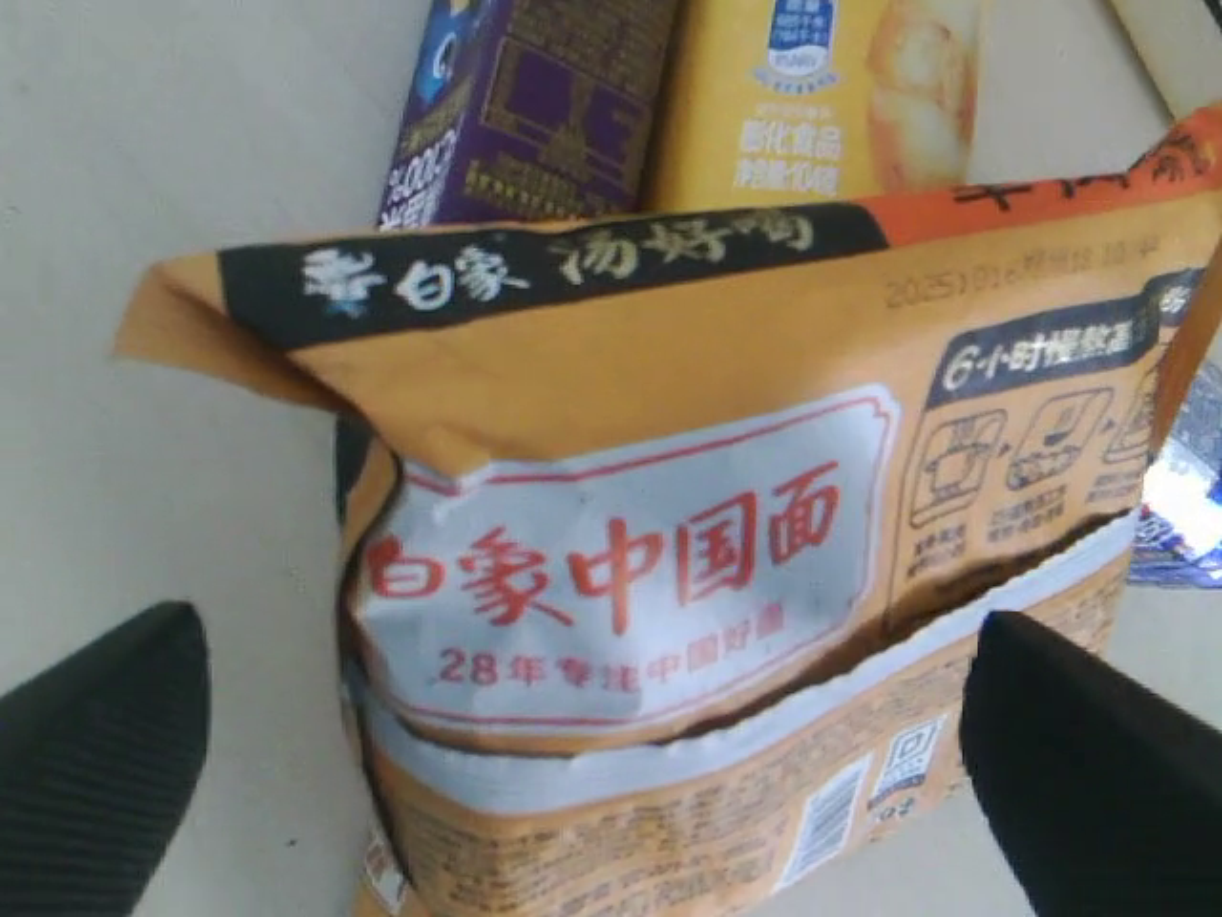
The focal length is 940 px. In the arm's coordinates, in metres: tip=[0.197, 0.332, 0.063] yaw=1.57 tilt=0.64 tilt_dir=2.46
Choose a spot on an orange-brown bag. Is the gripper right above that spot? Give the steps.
Orange-brown bag: at (631, 478)
Where the gripper would land: (603, 668)
Gap right in the picture: about -0.009 m (measured parallel to the ground, though from here the point appears right of the landing spot)
Gap up in the picture: about 0.023 m
Picture right, in the arm's axes = (cos(yaw), sin(yaw)) = (cos(1.57), sin(1.57)) = (0.001, 1.000)
Picture up, in the arm's axes = (-sin(yaw), cos(yaw)) = (-1.000, 0.001)
Move = gap right * picture right + gap up * picture up = -0.009 * (0.001, 1.000) + 0.023 * (-1.000, 0.001) = (-0.023, -0.009) m
New position = tip + move = (0.197, 0.332) + (-0.023, -0.009) = (0.174, 0.323) m
Length of the move = sqrt((-0.023)^2 + (-0.009)^2) = 0.025 m
Lined up (within 0.02 m)? 0.025 >= 0.02, so no
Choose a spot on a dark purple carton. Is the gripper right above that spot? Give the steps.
Dark purple carton: at (526, 106)
Where the gripper would land: (603, 668)
Gap right in the picture: about -0.007 m
Gap up in the picture: about 0.080 m
Picture right, in the arm's axes = (cos(yaw), sin(yaw)) = (cos(1.57), sin(1.57)) = (0.001, 1.000)
Picture up, in the arm's axes = (-sin(yaw), cos(yaw)) = (-1.000, 0.001)
Move = gap right * picture right + gap up * picture up = -0.007 * (0.001, 1.000) + 0.080 * (-1.000, 0.001) = (-0.080, -0.007) m
New position = tip + move = (0.197, 0.332) + (-0.080, -0.007) = (0.117, 0.325) m
Length of the move = sqrt((-0.080)^2 + (-0.007)^2) = 0.080 m
Lined up (within 0.02 m)? 0.080 >= 0.02, so no
